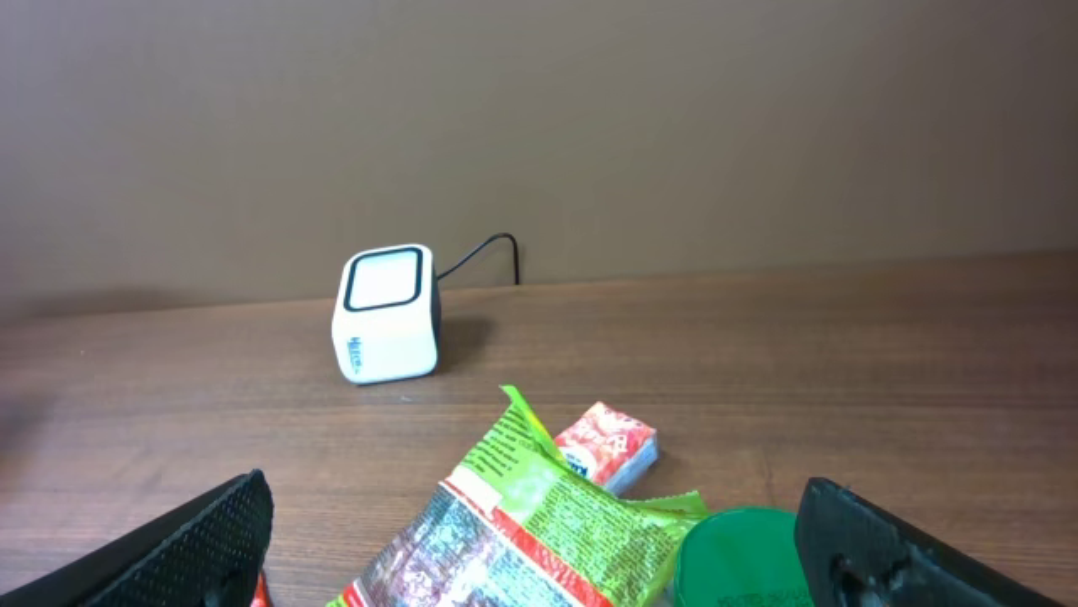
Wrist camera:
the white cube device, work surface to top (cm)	8.7
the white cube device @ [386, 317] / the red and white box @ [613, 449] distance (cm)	23.9
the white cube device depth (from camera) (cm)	47.5
